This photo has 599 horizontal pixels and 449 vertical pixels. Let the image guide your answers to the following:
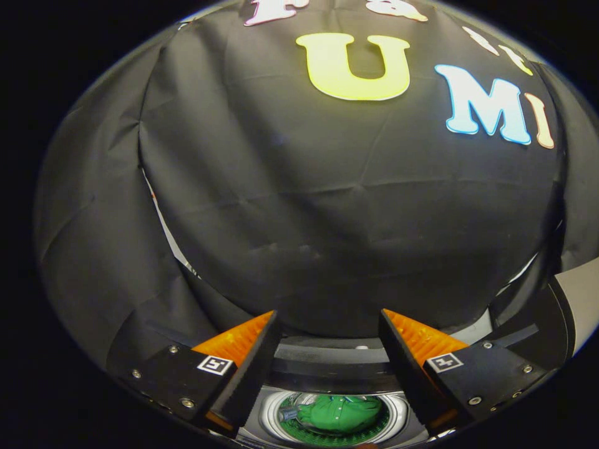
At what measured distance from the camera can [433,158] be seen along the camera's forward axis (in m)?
0.456

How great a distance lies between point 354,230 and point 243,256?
35.2 cm

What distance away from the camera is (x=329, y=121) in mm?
452

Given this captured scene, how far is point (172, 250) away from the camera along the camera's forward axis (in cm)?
58.4

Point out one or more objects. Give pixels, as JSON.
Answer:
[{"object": "white top-loading washing machine", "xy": [259, 418]}, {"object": "crumpled green cloth garment", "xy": [337, 413]}]

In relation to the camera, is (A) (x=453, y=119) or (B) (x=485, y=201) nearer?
(A) (x=453, y=119)

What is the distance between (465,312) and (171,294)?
1302 millimetres

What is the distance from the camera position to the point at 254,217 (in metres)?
0.567

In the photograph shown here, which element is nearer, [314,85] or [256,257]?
[314,85]

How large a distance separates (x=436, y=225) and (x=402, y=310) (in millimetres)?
469

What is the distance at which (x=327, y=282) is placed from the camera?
0.677 m

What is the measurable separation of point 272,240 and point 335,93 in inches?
19.73

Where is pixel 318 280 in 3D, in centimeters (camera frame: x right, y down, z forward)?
(6.1, 22.2, 67.5)

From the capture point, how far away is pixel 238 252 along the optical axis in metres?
0.609

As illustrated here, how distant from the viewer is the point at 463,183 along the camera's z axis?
463mm

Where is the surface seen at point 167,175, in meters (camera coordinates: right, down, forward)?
(-0.373, -0.156, 0.466)

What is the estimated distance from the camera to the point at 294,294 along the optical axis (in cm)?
70.4

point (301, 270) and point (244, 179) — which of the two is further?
point (301, 270)
